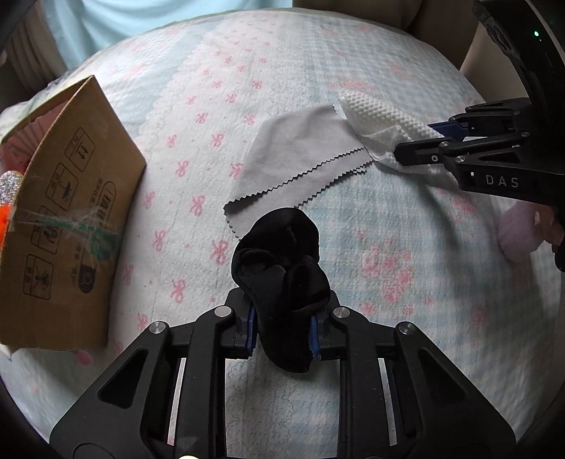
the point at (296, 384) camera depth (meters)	0.094
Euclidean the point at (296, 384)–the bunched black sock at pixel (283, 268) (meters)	0.072
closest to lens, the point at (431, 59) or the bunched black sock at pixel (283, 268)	bunched black sock at pixel (283, 268)
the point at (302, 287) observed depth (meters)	0.087
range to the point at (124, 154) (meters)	0.127
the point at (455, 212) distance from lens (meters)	0.135
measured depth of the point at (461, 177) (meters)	0.088
